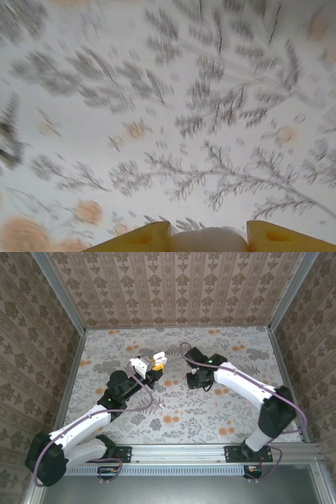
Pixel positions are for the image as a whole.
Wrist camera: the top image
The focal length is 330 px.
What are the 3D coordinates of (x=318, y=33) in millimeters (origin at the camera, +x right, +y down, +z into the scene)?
(90, -55, 188)

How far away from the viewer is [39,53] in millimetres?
227

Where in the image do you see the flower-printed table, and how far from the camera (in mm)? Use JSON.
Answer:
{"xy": [227, 119], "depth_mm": 210}

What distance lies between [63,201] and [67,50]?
105mm

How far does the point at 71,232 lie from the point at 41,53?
12.8 cm

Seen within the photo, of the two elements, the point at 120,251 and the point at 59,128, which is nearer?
the point at 120,251

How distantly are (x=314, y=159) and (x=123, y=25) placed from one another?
5.83 inches

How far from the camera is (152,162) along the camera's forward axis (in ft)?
0.743

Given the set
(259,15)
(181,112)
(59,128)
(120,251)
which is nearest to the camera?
(120,251)

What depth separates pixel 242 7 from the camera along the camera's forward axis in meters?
0.194

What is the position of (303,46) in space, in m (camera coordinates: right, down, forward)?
(0.082, -0.048, 0.191)

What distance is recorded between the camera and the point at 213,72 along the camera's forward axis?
206 millimetres

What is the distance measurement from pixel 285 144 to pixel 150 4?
12.2 centimetres

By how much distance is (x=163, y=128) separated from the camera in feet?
0.722

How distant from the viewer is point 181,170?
223 mm

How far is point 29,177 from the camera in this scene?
248 millimetres

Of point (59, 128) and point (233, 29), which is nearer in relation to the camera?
point (233, 29)

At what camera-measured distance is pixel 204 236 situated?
85mm
